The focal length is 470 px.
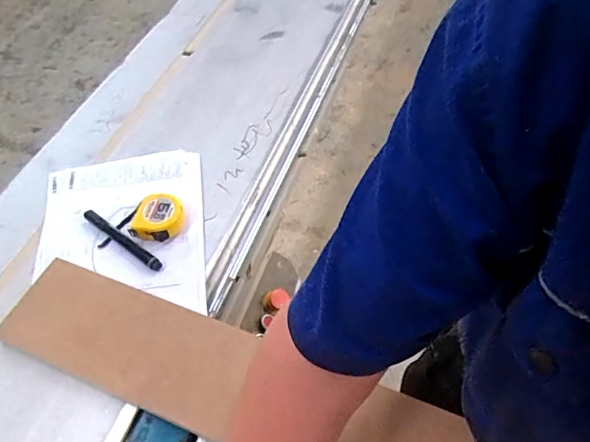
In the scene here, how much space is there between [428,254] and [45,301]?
1.616 ft

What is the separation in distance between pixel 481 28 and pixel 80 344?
50.6 centimetres

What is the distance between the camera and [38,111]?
244.1 cm

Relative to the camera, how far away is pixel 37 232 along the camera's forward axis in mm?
668

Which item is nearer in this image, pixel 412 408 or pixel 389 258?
pixel 389 258

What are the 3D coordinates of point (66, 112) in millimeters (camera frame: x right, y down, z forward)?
(-1212, -576, 2443)

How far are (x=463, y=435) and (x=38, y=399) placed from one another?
1.509ft

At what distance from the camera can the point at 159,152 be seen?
0.742 meters

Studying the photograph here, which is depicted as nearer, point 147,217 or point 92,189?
point 147,217

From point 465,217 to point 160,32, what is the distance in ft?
3.025

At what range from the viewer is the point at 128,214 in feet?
2.191

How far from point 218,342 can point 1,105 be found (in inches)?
98.95

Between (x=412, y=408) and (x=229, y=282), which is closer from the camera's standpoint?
(x=412, y=408)

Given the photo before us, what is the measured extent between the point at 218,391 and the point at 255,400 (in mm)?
184

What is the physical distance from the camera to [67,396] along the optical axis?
0.512m

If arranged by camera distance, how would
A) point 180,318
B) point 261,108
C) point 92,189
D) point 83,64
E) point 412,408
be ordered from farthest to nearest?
point 83,64 → point 261,108 → point 92,189 → point 180,318 → point 412,408

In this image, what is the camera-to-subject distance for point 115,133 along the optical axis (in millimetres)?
777

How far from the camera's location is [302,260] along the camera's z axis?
5.722 feet

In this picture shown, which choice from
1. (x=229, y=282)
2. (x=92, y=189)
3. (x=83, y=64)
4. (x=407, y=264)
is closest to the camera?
(x=407, y=264)

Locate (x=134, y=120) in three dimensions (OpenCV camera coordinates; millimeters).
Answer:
(-277, -173, 799)

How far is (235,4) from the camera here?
101.3 cm

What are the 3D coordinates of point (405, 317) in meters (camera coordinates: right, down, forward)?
(0.063, 0.056, 0.273)

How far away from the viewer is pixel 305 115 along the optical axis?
32.18 inches
